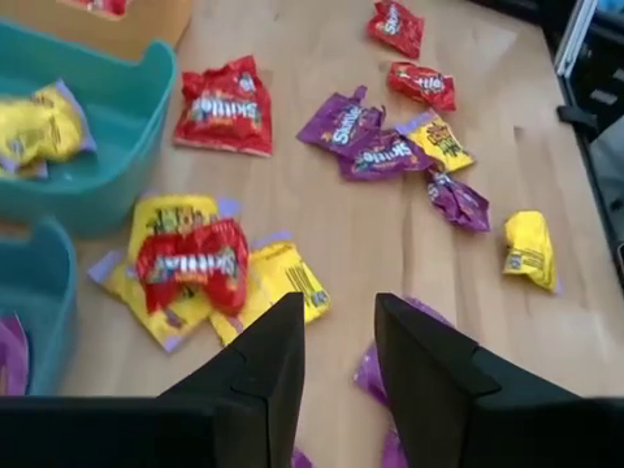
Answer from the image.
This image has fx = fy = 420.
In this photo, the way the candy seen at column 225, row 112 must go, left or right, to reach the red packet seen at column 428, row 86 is right.
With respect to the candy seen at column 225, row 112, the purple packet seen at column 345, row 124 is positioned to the right in the frame.
